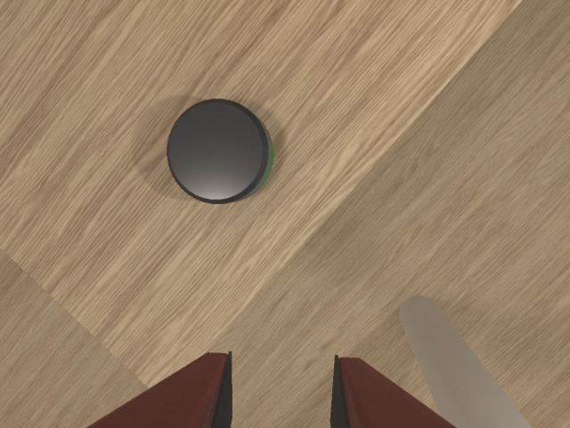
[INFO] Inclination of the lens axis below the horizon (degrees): 82 degrees
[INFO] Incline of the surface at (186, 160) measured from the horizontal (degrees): 0 degrees
